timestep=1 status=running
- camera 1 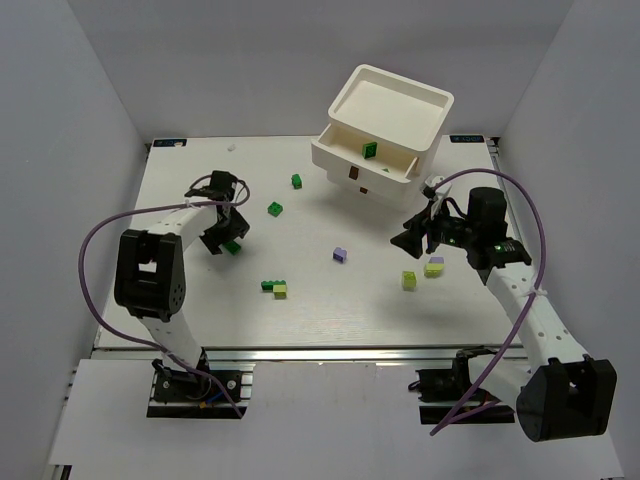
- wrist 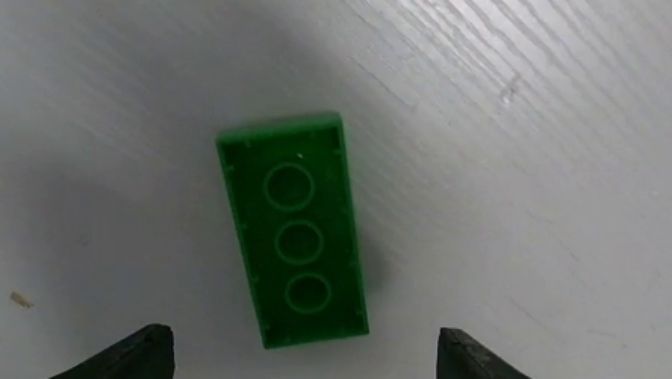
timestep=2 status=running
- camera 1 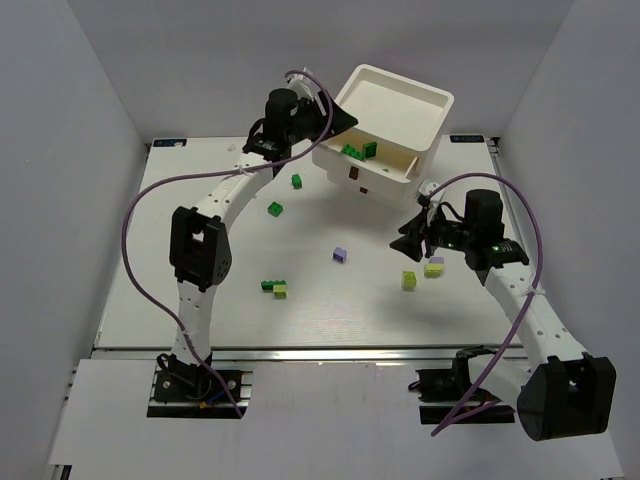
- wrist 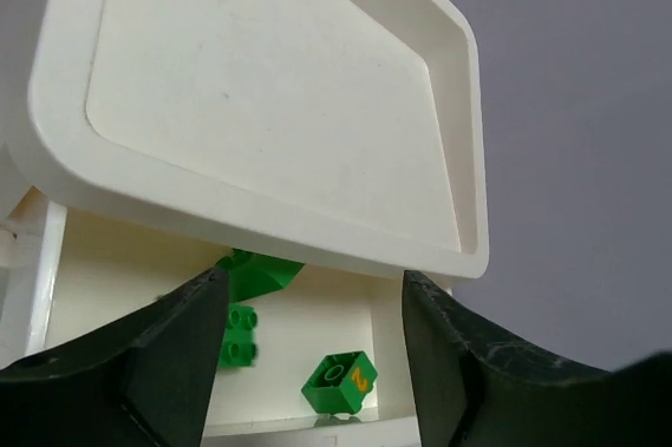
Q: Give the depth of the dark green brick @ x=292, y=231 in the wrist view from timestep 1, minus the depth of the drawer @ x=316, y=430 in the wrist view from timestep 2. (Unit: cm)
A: -3.5 cm.
